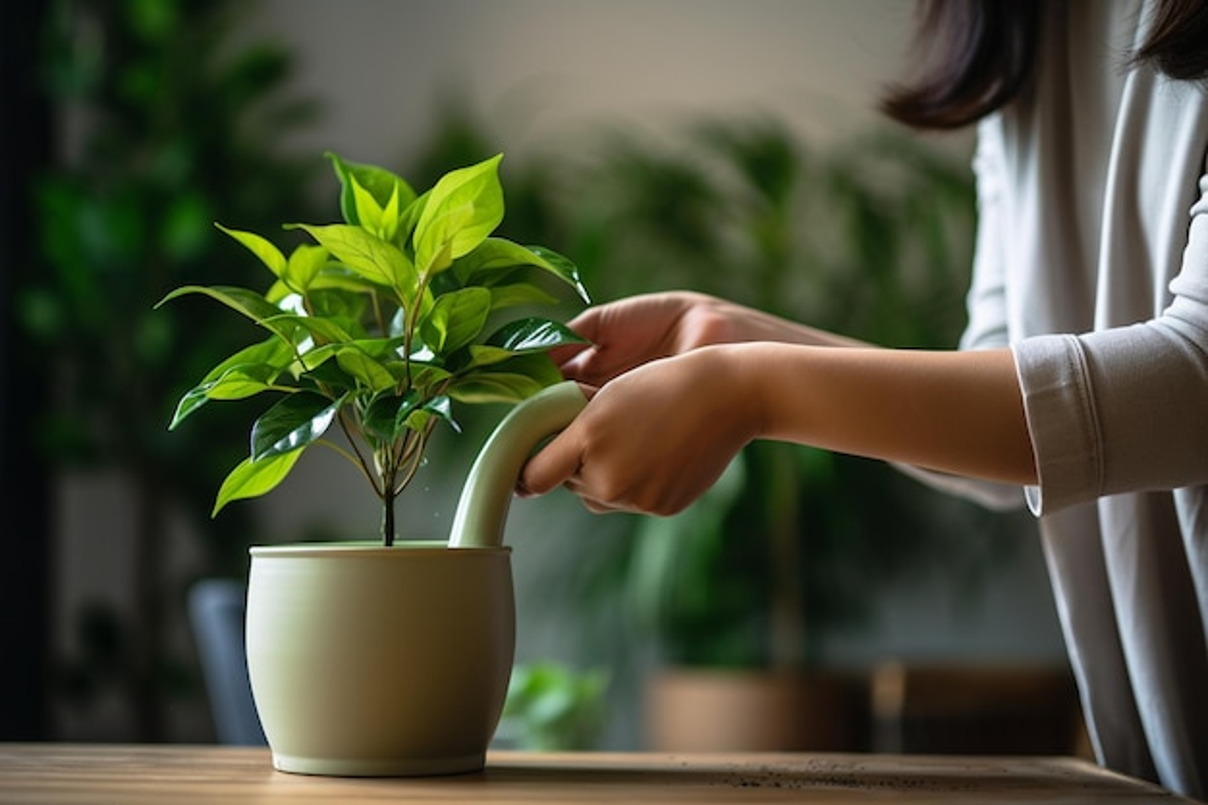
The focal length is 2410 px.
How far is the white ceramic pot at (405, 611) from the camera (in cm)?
127.1
